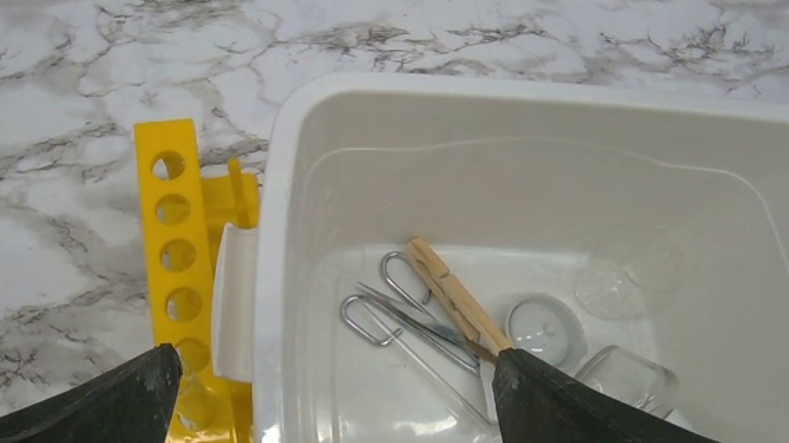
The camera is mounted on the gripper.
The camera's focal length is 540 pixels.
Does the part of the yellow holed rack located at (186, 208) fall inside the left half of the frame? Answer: Yes.
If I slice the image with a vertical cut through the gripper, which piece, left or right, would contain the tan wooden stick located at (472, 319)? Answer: Right.
